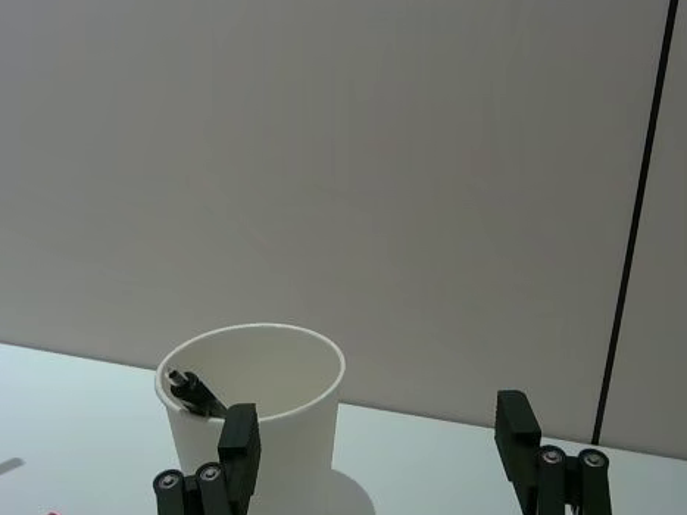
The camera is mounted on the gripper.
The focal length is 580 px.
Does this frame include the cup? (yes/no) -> Yes
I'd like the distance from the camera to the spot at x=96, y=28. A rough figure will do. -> 39 cm
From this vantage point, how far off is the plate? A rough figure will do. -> Not in frame
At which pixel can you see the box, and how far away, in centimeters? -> Not visible
